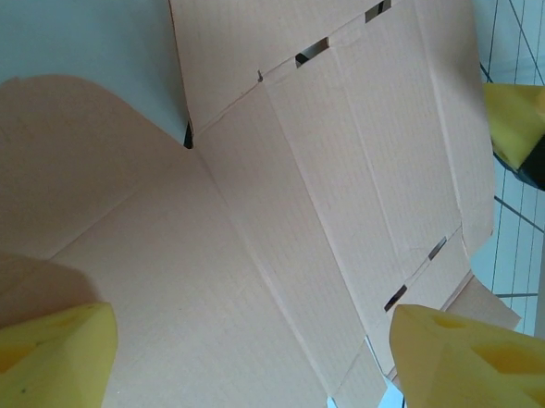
How much approach distance remains between the fingertips and the card seen at x=258, y=242 in metres?
Answer: 0.045 meters
